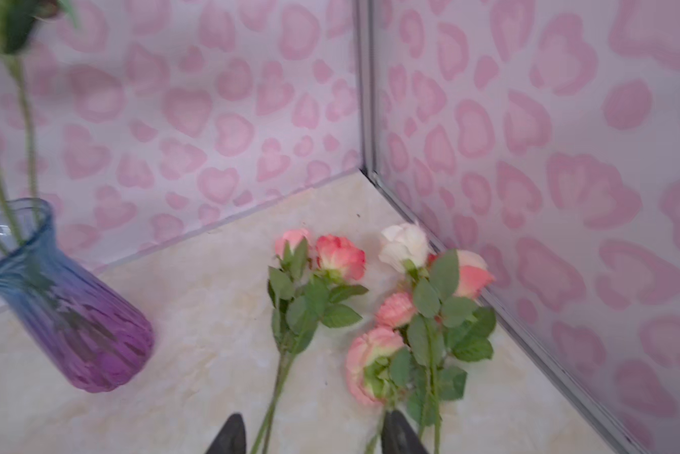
Query: Which is closer to the manipulator's fingertips, the green flower stem at x=371, y=443 or the purple-blue vase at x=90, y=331?
(a) the green flower stem
(b) the purple-blue vase
Result: a
